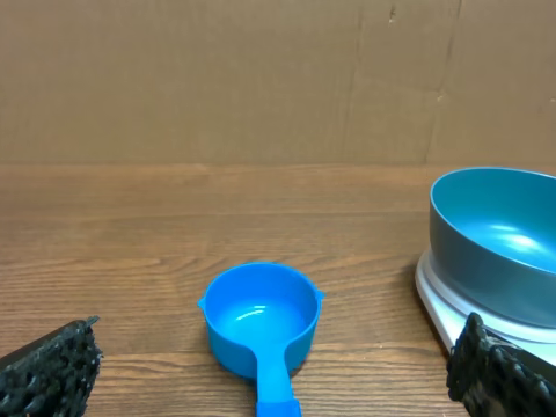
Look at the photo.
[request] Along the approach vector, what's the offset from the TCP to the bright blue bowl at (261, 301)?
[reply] Around 183 millimeters.
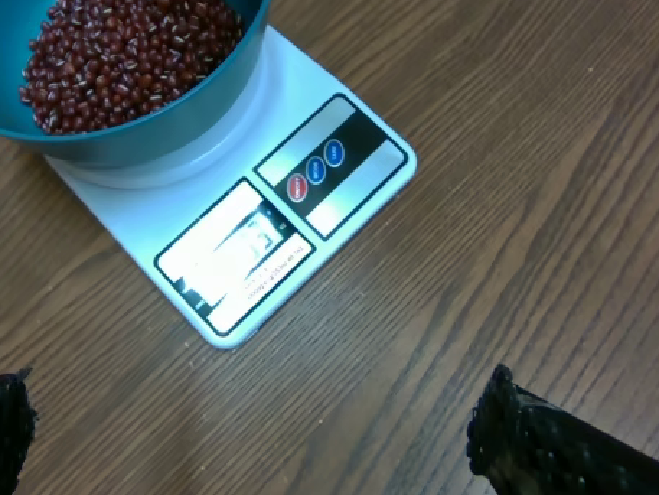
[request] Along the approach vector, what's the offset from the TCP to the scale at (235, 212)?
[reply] Around 160 millimeters.
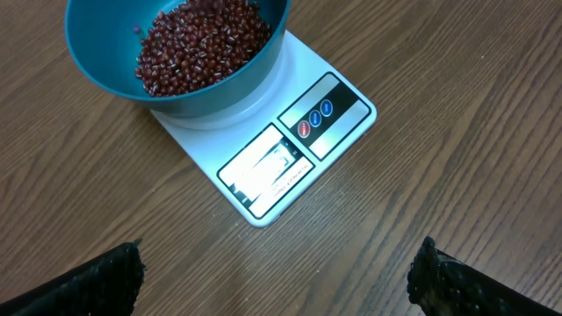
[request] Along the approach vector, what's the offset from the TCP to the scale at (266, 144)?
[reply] Around 160 millimeters.
